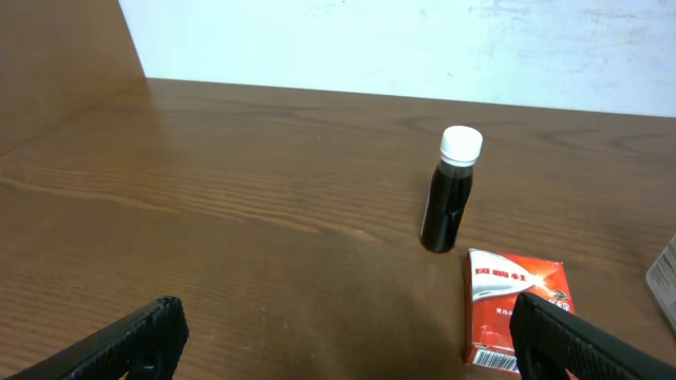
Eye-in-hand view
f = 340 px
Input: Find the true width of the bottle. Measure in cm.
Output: ~3.1 cm
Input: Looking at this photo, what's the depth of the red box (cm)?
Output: ~25.7 cm
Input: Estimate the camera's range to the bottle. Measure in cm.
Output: ~25.1 cm
